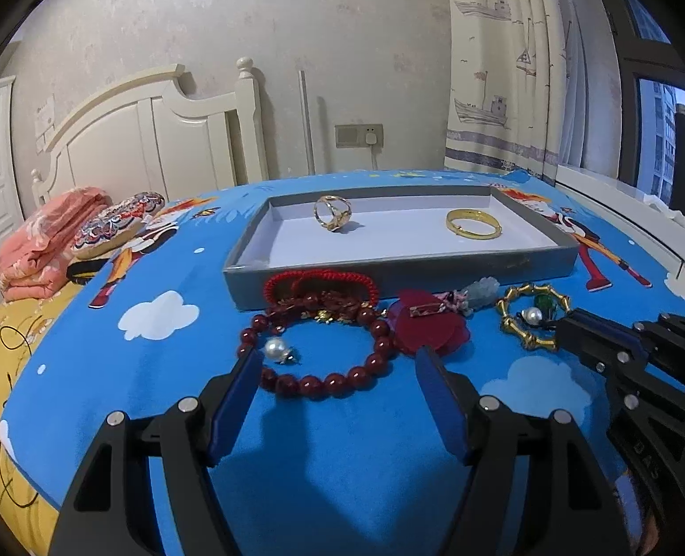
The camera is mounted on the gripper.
Prompt: please estimate depth for the pale jade charm at (484, 291)
I need it in m.
Response: 0.160

Prompt: Give the 3D distance separating the pale jade charm at (484, 291) and the grey tray at (402, 278). I need it in m.
Response: 0.056

Prompt: Given the dark red flower clip at (424, 327) and the grey tray at (402, 278), return the one farther from the camera.
Response: grey tray

Prompt: how far away is the pearl earring at (276, 349) from the camera in this shot
I need it in m.
Response: 0.141

